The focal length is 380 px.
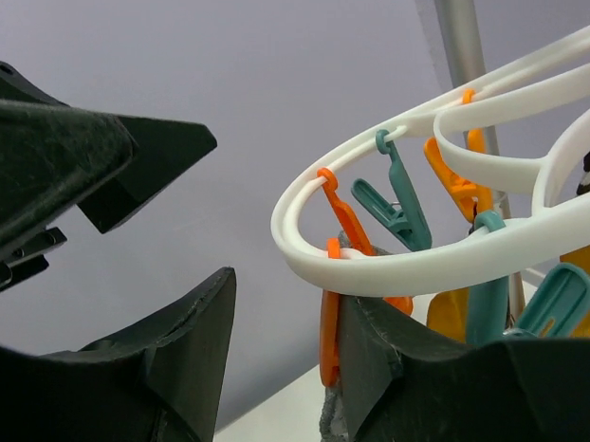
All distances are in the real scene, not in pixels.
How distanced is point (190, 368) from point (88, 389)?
0.042 m

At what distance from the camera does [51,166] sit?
0.285ft

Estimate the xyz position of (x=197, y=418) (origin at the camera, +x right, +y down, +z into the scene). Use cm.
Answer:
(-2.5, 5.0, 9.4)

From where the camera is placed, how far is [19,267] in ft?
0.447

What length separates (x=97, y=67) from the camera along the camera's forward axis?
41.7cm

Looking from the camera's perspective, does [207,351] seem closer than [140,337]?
No

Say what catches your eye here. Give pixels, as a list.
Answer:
- orange clip (327, 317)

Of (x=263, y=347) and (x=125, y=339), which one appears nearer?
(x=125, y=339)

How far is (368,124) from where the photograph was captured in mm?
539

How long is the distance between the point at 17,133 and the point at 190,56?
404 mm

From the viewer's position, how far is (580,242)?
0.090 meters

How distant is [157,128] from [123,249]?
1.204 feet

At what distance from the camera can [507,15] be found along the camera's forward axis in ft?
1.449

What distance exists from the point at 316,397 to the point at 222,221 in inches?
11.87

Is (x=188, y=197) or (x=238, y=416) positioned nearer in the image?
(x=188, y=197)

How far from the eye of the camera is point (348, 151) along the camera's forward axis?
19.7 centimetres

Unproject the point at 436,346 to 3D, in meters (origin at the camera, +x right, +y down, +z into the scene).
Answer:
(0.027, 0.024, 0.070)

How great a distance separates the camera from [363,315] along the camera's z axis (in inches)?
3.65
